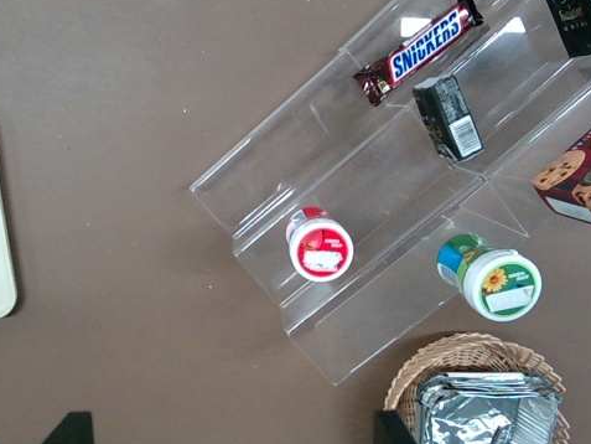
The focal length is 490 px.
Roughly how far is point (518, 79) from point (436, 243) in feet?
0.67

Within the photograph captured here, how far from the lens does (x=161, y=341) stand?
0.61m

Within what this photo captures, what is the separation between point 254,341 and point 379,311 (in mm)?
169

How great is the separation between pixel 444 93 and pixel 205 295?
1.157 feet

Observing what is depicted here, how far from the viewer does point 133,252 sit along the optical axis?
58.1 centimetres

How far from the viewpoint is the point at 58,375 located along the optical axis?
611 millimetres

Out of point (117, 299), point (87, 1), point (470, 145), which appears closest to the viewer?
point (470, 145)

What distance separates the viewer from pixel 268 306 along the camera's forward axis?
61.1cm

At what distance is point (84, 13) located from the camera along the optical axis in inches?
20.47

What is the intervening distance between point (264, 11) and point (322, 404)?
1.588 ft

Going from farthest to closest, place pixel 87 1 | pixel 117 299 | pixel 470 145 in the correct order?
pixel 117 299
pixel 87 1
pixel 470 145

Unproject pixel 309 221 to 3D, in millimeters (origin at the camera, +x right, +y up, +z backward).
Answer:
(11, 0, -402)

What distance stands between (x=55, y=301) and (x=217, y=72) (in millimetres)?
339

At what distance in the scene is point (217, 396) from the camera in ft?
2.07

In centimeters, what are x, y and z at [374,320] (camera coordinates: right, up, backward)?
(8.9, -11.1, -55.2)

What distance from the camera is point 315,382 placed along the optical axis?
63.8 cm

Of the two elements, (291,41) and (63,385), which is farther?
(63,385)

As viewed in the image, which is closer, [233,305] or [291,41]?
[291,41]

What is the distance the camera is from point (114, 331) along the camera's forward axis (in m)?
0.60

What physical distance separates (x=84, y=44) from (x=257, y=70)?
0.610ft

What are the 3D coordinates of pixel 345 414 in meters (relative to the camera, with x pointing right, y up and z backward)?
(0.066, -0.258, -0.652)

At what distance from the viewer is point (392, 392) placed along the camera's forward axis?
0.61m
